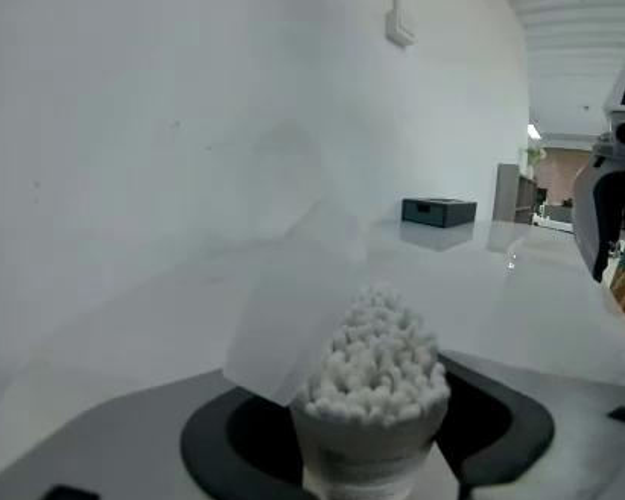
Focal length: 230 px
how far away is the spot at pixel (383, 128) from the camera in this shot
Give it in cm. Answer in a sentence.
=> The spot at pixel (383, 128) sits 55.8 centimeters from the camera.
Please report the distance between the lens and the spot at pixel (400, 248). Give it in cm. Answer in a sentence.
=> In camera coordinates, the spot at pixel (400, 248) has a depth of 39.9 centimeters.
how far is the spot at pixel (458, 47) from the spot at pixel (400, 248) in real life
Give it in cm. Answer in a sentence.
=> The 3D distance between the spot at pixel (400, 248) and the spot at pixel (458, 47) comes to 96.4 centimeters.
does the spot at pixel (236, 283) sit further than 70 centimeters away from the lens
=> No
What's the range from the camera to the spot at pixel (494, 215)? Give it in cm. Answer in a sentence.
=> The spot at pixel (494, 215) appears at a camera distance of 113.7 centimeters.
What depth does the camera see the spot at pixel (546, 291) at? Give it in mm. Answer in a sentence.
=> From the viewpoint of this photo, the spot at pixel (546, 291) is 200 millimeters away.
